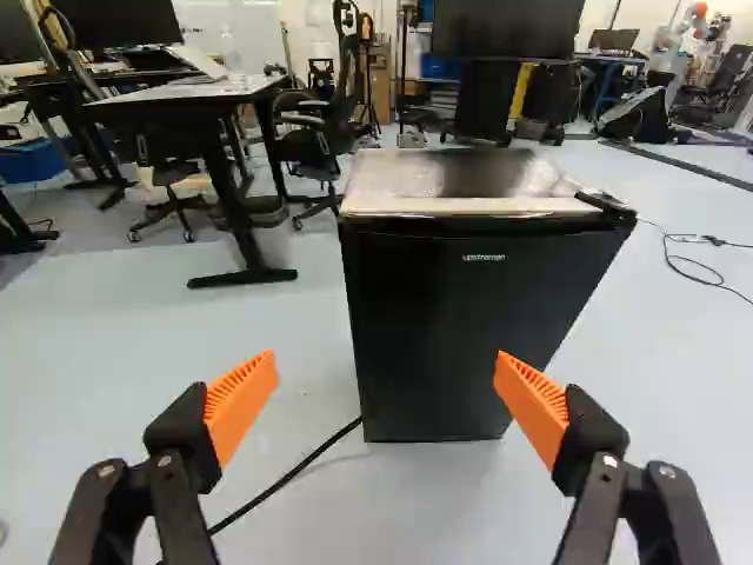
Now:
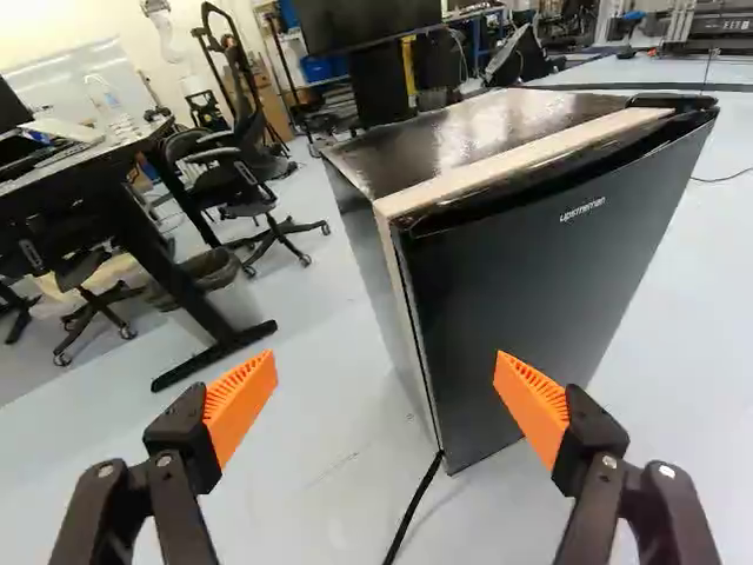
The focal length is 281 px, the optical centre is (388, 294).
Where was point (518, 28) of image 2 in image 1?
[649, 88]
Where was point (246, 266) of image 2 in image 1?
[296, 220]
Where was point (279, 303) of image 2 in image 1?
[309, 259]
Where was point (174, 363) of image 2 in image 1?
[211, 272]
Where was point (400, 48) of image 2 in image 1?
[518, 71]
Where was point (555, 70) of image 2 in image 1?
[675, 141]
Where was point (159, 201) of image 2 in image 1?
[255, 140]
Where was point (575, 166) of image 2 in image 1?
[488, 225]
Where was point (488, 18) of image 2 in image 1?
[626, 67]
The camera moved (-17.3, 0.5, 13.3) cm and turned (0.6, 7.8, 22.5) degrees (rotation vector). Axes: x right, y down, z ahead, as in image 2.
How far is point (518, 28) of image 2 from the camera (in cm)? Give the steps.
Same point in image 1: (649, 88)
Lens distortion: too large to triangulate
Estimated depth ≈ 391.2 cm
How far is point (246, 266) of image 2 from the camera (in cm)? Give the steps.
Same point in image 1: (296, 220)
Lens distortion: small
Without the rotation = (296, 220) rotated by (-0.6, -7.8, -22.5) degrees = (230, 270)
Parallax in x = 230 - 246 = -16 px
Pixels from centre = 230 - 388 = -158 px
Depth = (focal length · move right - pixels from centre · move ahead) / parallax = (281 · (-17.3) - (-158) · 13.3) / (-16) = (-4861.3 - (-2101.4)) / (-16) = -2759.9 / (-16) = 172.5 cm
